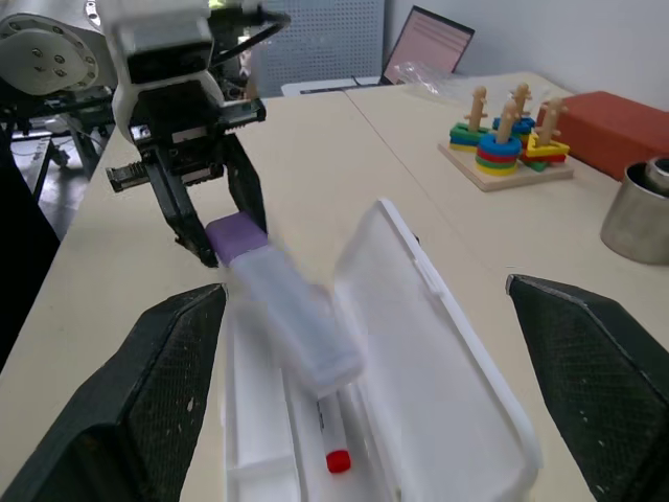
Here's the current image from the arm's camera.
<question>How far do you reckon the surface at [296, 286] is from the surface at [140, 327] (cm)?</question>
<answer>18</answer>
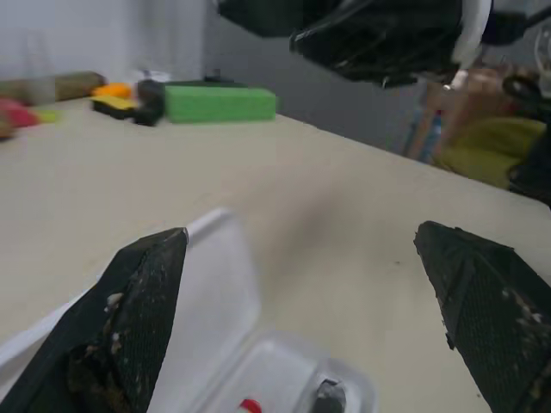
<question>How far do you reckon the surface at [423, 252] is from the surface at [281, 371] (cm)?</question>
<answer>16</answer>
